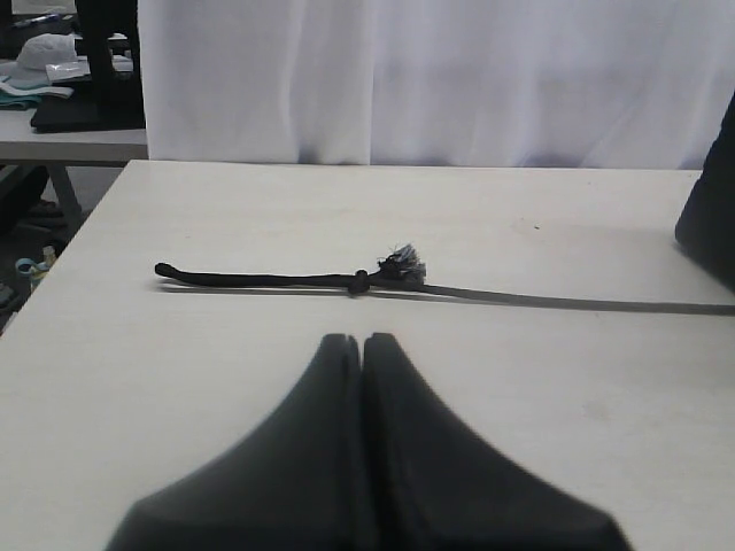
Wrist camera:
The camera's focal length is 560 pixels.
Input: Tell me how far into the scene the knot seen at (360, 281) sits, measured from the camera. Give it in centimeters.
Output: Maybe 46.2 centimeters.
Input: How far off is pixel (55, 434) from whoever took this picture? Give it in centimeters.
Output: The depth is 33.2 centimeters.
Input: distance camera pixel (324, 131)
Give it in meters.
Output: Close to 0.658 meters.
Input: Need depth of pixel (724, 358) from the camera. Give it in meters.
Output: About 0.413 meters.
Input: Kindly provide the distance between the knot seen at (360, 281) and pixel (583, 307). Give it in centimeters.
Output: Estimated: 18.3 centimeters.
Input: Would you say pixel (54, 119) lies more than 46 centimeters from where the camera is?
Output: Yep
